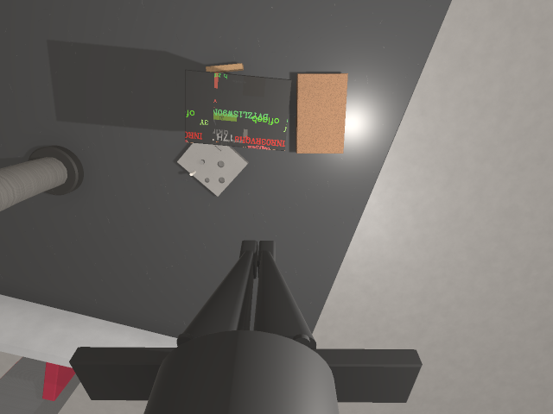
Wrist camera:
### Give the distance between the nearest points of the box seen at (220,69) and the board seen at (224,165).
8.6 cm.

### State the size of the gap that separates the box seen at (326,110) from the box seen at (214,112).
2.0 cm.

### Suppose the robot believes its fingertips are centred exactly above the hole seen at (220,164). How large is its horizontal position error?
9.4 cm.

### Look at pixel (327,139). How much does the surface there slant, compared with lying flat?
0 deg.

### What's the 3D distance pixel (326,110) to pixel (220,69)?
18.5 cm.

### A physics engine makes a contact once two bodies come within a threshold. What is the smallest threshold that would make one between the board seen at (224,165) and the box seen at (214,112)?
1.4 cm.

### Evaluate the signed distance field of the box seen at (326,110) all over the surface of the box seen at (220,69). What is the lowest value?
9.0 cm.

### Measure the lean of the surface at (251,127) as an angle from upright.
90 deg.

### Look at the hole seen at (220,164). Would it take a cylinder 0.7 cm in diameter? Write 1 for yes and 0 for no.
1

